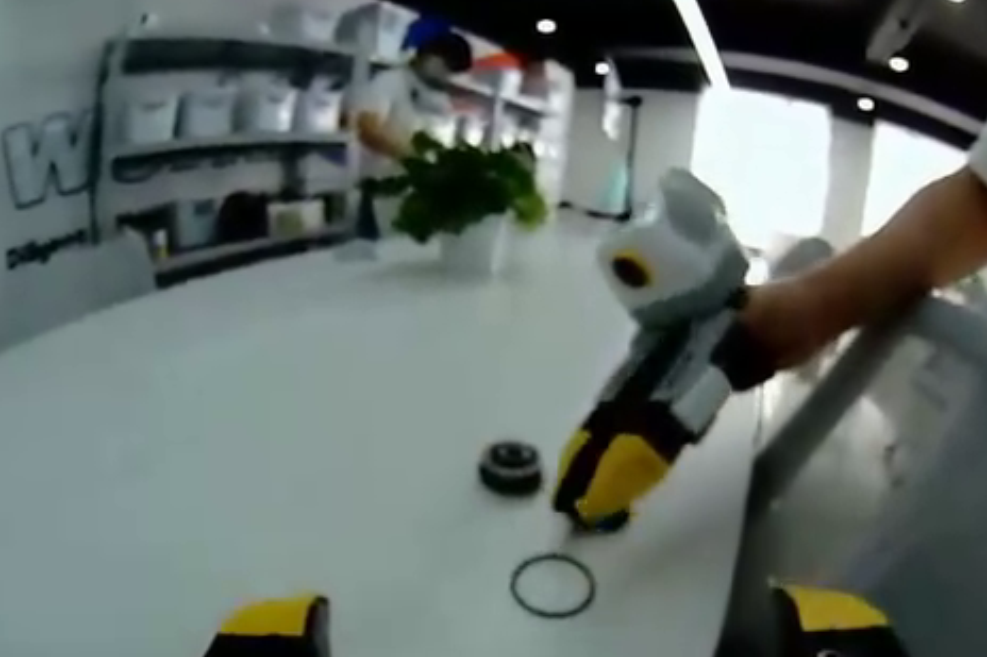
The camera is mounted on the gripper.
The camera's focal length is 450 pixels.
**Would a ruler show the wheel at (511, 468) as wider than 0.02 metres? True or false?**
True.

